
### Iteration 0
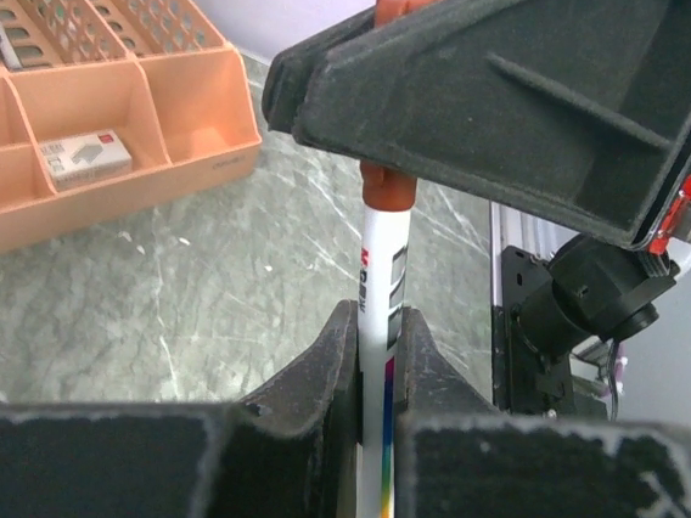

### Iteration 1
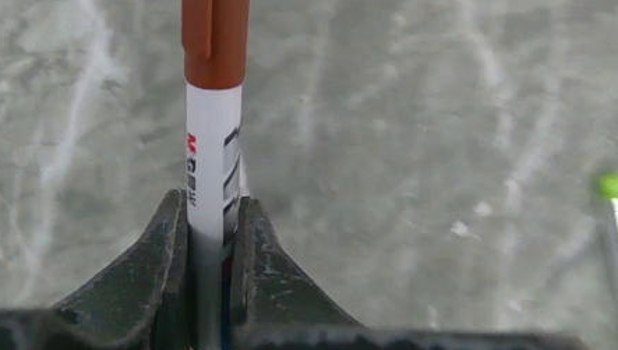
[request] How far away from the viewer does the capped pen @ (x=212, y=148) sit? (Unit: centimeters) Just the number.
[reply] 11.0
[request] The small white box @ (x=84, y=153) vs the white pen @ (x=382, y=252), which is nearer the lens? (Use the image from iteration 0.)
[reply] white pen
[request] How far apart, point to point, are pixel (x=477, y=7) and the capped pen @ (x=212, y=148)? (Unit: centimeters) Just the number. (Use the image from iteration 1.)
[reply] 12.9
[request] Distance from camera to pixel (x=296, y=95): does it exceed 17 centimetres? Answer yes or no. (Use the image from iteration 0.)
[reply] no
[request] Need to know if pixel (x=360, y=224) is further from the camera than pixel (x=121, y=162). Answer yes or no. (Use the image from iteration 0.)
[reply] yes
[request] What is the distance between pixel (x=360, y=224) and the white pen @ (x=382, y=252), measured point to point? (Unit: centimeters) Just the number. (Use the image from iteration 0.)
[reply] 39.1
